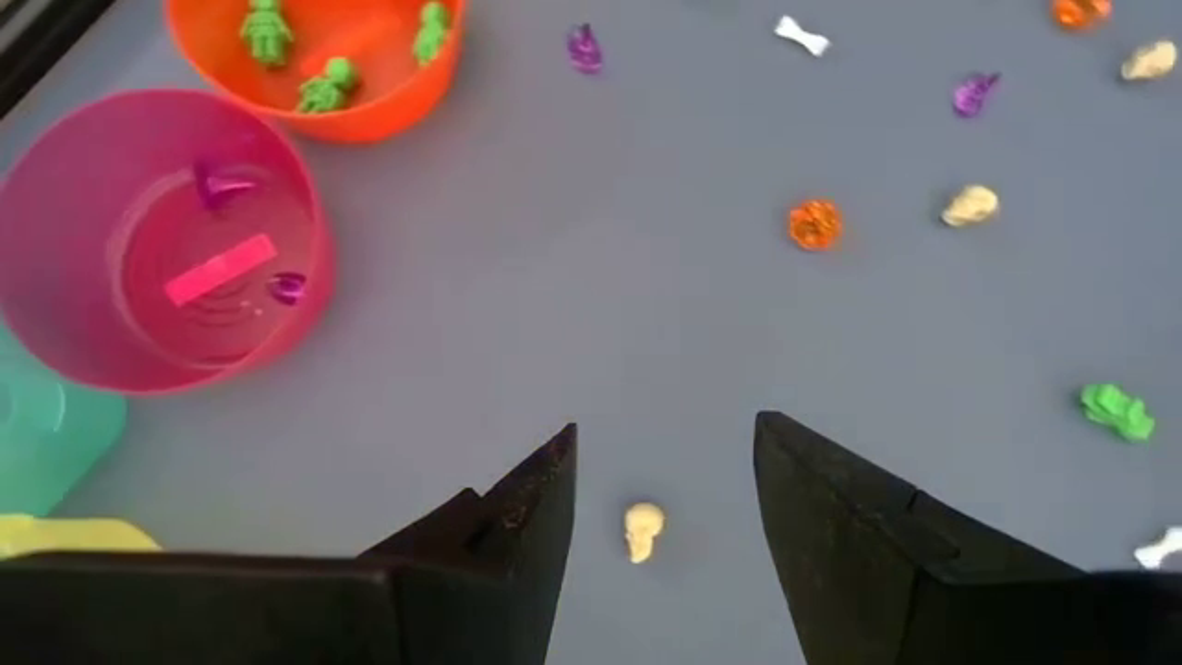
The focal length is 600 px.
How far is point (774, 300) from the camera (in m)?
0.276
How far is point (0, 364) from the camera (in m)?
0.202
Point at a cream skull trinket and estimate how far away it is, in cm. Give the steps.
Pixel: (641, 532)
Edges: (644, 503), (644, 562)
Span in the image = 562 − 503 = 59 px
Physical span ≈ 2.4 cm
Distance = focal length × physical span / span in the image = 600 × 2.4 / 59 = 24.4 cm
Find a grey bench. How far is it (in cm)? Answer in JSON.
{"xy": [610, 278], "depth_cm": 27.3}
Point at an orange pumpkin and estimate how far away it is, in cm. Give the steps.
Pixel: (813, 222)
Edges: (787, 225), (841, 225)
Span in the image = 841 − 787 = 54 px
Physical span ≈ 2.5 cm
Distance = focal length × physical span / span in the image = 600 × 2.5 / 54 = 27.8 cm
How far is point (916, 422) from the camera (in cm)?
27.1
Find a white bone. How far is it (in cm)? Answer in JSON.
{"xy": [798, 36], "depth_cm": 29.3}
